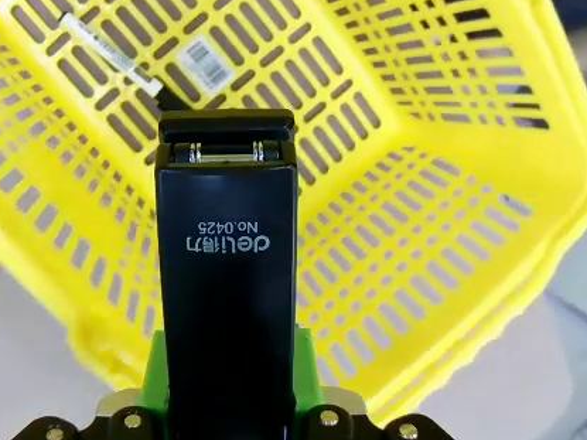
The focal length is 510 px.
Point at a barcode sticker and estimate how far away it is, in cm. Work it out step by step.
Pixel: (208, 68)
Edges: (188, 44), (224, 86)
Span in pixels = sqrt((224 - 188)^2 + (86 - 44)^2) = 55 px
Physical span: about 4.0 cm
Depth = focal length * physical span / span in pixels = 510 * 4.0 / 55 = 37.1 cm
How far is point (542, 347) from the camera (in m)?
0.50
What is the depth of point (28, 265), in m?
0.20
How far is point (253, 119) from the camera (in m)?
0.10
